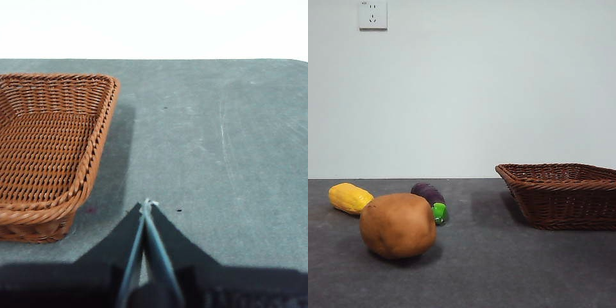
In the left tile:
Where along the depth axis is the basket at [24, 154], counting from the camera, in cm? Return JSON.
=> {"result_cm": 34}
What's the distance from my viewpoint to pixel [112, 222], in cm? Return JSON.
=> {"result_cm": 27}
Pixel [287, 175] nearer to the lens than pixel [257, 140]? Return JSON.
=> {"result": true}
